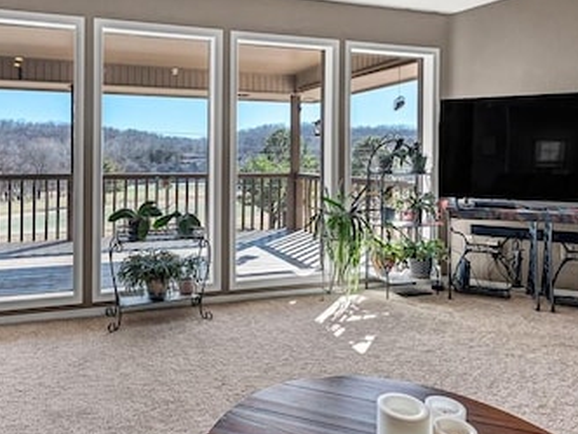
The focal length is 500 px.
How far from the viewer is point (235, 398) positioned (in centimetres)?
245

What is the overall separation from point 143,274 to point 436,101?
3.06 m

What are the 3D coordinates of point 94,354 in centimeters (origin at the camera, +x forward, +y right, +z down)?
(284, -112, 78)

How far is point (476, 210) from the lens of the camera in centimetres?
423

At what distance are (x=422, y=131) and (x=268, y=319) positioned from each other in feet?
7.79

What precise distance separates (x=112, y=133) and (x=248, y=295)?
166cm

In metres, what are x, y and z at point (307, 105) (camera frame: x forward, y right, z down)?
(4.33, 0.14, -0.97)

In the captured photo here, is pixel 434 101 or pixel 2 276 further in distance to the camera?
pixel 434 101

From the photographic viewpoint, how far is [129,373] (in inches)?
104

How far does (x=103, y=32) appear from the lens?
3.33m

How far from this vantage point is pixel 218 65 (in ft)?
12.3

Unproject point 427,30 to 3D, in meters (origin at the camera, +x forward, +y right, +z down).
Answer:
(4.62, 1.23, -1.70)

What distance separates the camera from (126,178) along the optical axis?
143 inches

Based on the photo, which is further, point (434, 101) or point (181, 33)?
point (434, 101)

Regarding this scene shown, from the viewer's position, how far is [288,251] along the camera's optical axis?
4600 millimetres

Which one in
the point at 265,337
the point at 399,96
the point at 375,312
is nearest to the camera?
the point at 265,337

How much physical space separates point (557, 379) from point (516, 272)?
193cm

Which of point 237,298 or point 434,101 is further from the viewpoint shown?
point 434,101

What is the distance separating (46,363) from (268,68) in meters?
2.82

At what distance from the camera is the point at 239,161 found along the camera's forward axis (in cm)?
400

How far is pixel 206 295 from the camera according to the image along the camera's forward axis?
12.9 ft

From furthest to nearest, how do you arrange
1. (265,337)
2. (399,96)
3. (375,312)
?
(399,96), (375,312), (265,337)

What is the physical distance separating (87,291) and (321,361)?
1707 mm
